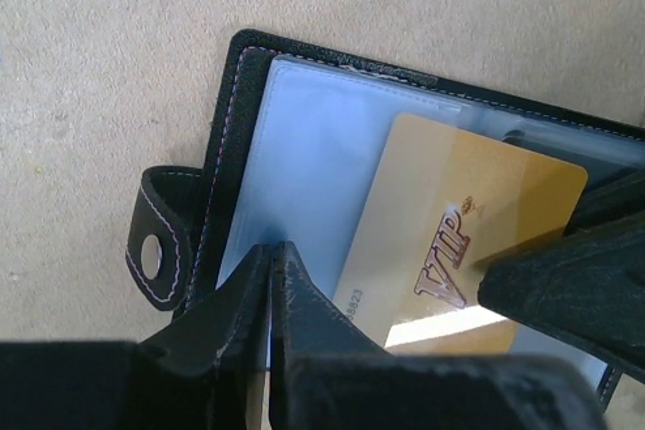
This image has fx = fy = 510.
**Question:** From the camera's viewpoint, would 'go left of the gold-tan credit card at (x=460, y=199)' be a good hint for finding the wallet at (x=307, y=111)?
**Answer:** yes

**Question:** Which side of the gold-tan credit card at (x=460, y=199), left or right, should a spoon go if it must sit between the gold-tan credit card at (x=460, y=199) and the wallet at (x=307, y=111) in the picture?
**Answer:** left

